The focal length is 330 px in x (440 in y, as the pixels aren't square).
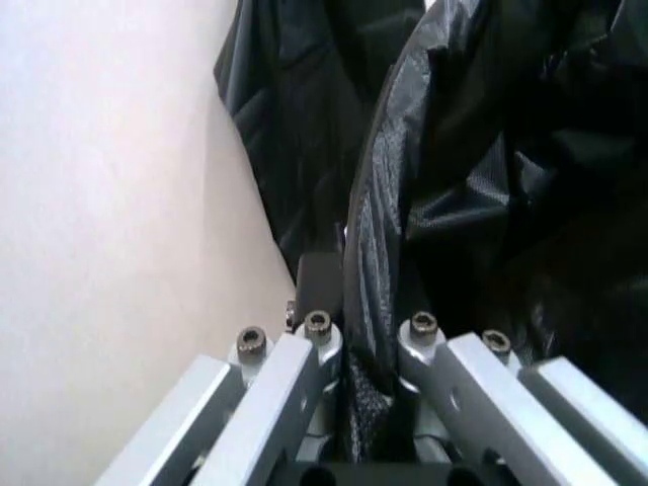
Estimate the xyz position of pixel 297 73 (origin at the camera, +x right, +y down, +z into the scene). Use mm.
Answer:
(-31, -161, 410)

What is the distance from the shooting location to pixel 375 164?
9.6 cm

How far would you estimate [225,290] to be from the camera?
0.455 metres

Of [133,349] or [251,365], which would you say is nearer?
[251,365]

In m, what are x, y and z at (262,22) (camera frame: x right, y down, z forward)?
(-0.067, -0.189, 0.372)

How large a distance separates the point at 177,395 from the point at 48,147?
0.374m

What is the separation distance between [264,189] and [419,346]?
306mm

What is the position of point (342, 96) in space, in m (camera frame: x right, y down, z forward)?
(0.029, -0.153, 0.452)

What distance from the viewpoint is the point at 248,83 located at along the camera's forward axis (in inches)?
13.91

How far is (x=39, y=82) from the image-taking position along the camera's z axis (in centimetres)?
31.8

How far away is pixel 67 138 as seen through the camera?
1.107ft

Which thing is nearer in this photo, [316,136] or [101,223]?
[101,223]

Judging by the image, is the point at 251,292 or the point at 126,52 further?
the point at 251,292

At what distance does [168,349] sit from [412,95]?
433 mm

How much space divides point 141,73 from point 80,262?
173 millimetres

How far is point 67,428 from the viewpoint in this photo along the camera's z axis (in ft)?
1.314

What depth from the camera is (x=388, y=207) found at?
0.317 feet

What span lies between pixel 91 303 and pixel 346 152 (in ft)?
1.168

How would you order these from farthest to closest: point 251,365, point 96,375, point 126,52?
1. point 96,375
2. point 126,52
3. point 251,365

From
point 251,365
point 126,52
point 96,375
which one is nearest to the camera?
point 251,365

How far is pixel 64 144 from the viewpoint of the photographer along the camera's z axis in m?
0.337

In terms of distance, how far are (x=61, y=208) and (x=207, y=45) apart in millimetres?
207

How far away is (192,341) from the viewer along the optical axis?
450 millimetres
